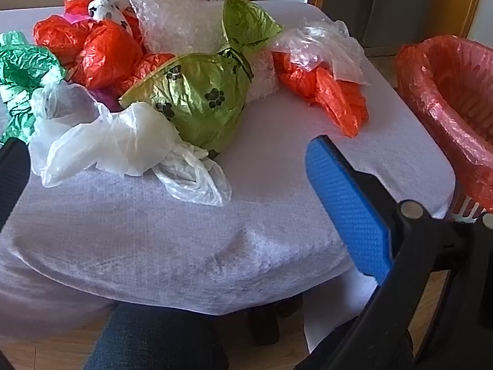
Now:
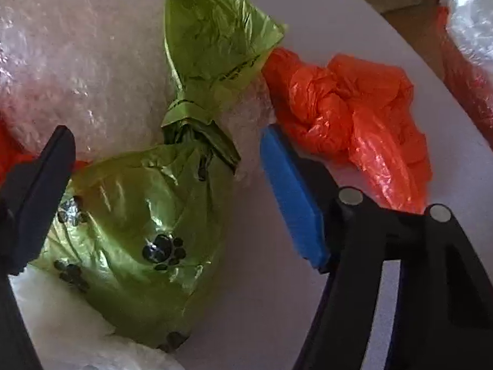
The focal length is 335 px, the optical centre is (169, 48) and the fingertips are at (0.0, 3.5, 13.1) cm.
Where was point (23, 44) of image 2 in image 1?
[156, 8]
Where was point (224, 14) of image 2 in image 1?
[252, 17]
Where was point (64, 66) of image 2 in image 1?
[174, 23]
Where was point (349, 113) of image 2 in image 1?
[314, 69]
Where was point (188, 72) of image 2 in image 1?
[231, 36]
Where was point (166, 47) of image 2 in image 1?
[222, 23]
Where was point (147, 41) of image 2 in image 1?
[213, 22]
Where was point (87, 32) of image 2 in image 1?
[187, 11]
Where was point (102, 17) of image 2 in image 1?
[194, 6]
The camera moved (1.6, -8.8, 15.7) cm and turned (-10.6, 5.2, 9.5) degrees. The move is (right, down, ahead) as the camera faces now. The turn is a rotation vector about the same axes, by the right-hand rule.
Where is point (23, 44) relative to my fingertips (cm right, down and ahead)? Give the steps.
Match in image 1: (156, 8)
Lens distortion: large, but it has little effect on this depth
Without the rotation = (156, 8) rotated by (10.6, -5.2, -9.5) degrees = (112, -52)
Parallax in y = -52 - 44 = -96 px
Pixels from centre = -52 - 48 = -100 px
Depth = (focal length * move down - pixels from centre * move ahead) / parallax = (335 * (-8.8) - (-100) * 15.7) / (-96) = (-2948 - (-1570)) / (-96) = -1378 / (-96) = 14.4 cm
Right of the camera ≈ -6.7 cm
Down from the camera ≈ -0.2 cm
Offset = (right, down, depth) - fingertips = (-6.7, -0.2, 14.4) - (0.0, 3.5, 13.1) = (-6.7, -3.7, 1.3) cm
If I closed now, would that point be between the fingertips? no
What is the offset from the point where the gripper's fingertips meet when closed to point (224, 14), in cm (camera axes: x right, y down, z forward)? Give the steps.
Match in image 1: (252, 17)
Lens distortion: small
Without the rotation = (252, 17) rotated by (10.6, -5.2, -9.5) degrees = (211, -57)
Parallax in y = -57 - 14 = -71 px
Pixels from centre = -57 - 48 = -105 px
Depth = (focal length * move down - pixels from centre * move ahead) / parallax = (335 * (-8.8) - (-105) * 15.7) / (-71) = (-2948 - (-1648.5)) / (-71) = -1299.5 / (-71) = 18.3 cm
Right of the camera = (x - centre x) * depth / focal length = (224 - 169) * 18.3 / 335 = 3.0 cm
Down from the camera = (y - centre y) * depth / focal length = (14 - 48) * 18.3 / 335 = -1.9 cm
Offset = (right, down, depth) - fingertips = (3.0, -1.9, 18.3) - (0.0, 3.5, 13.1) = (3.0, -5.4, 5.2) cm
If I closed now, would that point be between the fingertips? no
